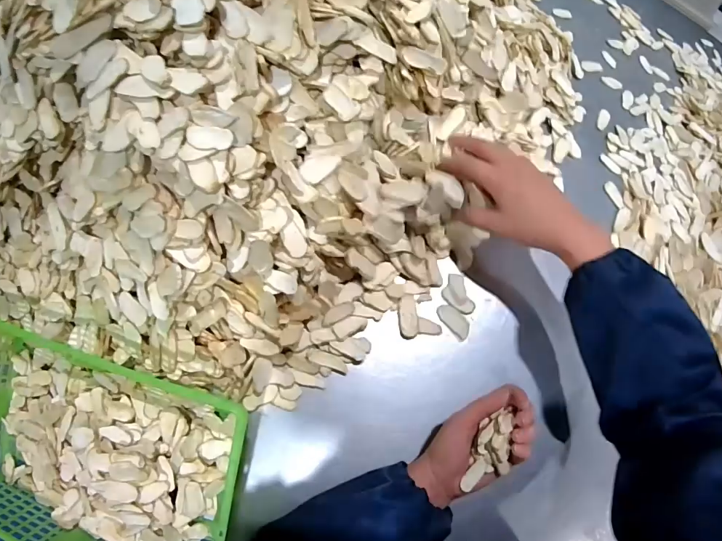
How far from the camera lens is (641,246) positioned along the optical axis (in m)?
0.471

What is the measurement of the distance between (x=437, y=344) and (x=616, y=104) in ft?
1.500

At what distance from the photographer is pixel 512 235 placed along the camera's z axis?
395mm

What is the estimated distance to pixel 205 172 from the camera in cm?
30.0

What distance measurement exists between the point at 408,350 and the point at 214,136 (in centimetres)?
27.5

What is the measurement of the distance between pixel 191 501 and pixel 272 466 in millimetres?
92

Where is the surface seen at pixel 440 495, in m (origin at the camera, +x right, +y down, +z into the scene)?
(0.071, 0.202, 0.365)

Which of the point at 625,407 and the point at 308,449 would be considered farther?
the point at 308,449

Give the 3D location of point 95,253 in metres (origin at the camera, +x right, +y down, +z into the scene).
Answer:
(-0.240, -0.025, 0.355)

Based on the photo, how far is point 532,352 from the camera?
44.3 cm

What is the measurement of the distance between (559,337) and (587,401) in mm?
80

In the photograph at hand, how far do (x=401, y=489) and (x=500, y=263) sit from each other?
0.834 ft

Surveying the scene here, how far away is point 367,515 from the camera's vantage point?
1.104 feet

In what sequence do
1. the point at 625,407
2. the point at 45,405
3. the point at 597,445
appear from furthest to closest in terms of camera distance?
1. the point at 597,445
2. the point at 45,405
3. the point at 625,407

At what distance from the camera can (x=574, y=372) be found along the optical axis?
44.0 cm

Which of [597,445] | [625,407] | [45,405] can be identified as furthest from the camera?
[597,445]

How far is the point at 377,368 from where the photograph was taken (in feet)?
1.432

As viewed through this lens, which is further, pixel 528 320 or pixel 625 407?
pixel 528 320

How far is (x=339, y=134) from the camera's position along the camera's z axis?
1.260ft

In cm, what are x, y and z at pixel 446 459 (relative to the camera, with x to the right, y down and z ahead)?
(7.5, 16.6, 36.6)

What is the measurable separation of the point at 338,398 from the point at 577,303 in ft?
0.802

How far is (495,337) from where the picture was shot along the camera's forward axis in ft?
1.460

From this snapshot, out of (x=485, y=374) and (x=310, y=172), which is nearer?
(x=310, y=172)
